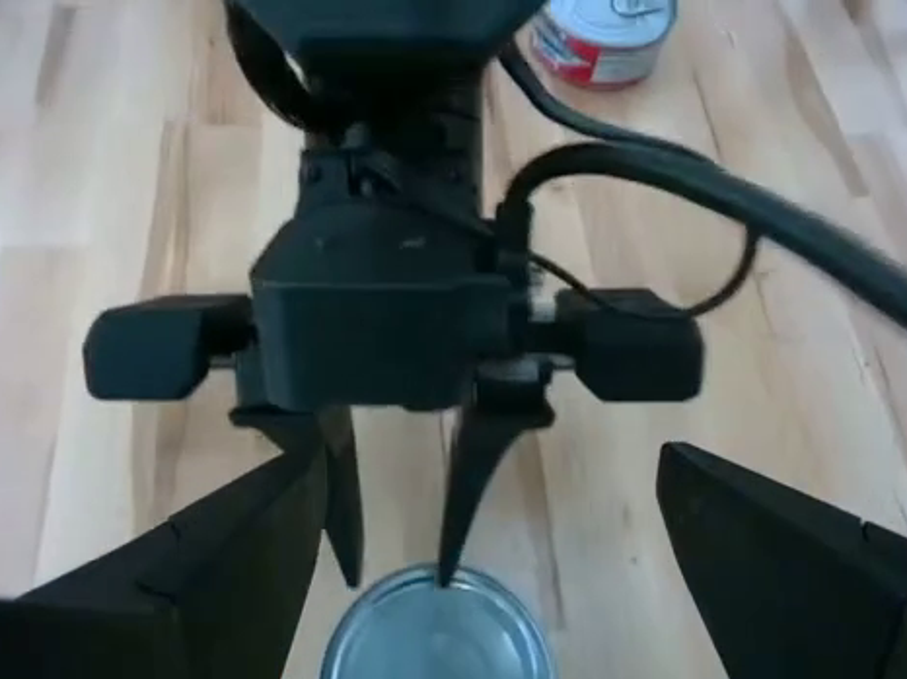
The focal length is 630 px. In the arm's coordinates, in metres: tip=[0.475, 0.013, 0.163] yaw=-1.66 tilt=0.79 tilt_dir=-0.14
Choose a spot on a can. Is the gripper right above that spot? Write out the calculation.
Can: pixel (438, 633)
Spot straight below the gripper: (454, 555)
Gap right in the image ≈ -0.004 m
Gap up in the image ≈ -0.023 m
Image right, in the arm's axes = (cos(yaw), sin(yaw)) = (cos(-1.66), sin(-1.66)) = (-0.089, -0.996)
Image up, in the arm's axes = (-sin(yaw), cos(yaw)) = (0.996, -0.089)
Move = gap right × image right + gap up × image up = -0.004 × (-0.089, -0.996) + (-0.023) × (0.996, -0.089) = (-0.023, 0.006) m
Target = tip + move = (0.475, 0.013) + (-0.023, 0.006) = (0.452, 0.019) m
Distance to move = √((-0.023)² + 0.006²) = 0.024 m
Lined up (within 0.02 m)? 0.024 ≥ 0.02, so no
